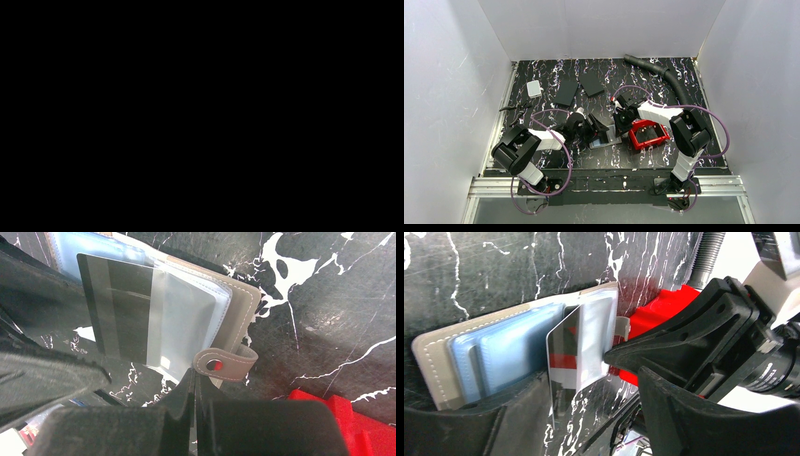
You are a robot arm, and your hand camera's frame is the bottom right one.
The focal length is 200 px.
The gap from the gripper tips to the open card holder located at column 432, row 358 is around 3.7 inches.
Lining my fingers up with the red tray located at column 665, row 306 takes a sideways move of 3.9 inches to the right.
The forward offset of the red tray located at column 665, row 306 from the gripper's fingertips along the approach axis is 5.7 inches.
